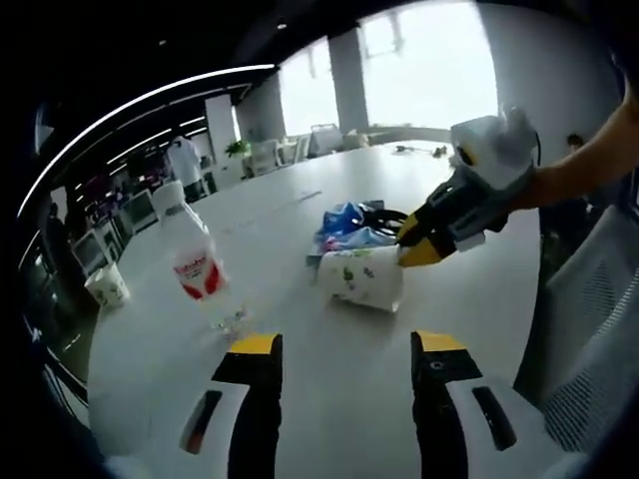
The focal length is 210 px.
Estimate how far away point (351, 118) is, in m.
2.68
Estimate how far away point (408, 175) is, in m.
0.68
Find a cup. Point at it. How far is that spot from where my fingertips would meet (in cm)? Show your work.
Where the fingertips would meet: at (337, 327), depth ≈ 12.4 cm
Cup: at (364, 276), depth ≈ 20.0 cm
Forward = object depth - fingertip depth = 20.0 - 12.4 = 7.6 cm
Right of the fingertips ≈ 2.5 cm
Down from the fingertips ≈ -2.1 cm
Distance = √(forward² + right² + down²) = √(7.6² + 2.5² + (-2.1)²) = 8.3 cm
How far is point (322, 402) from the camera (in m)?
0.14
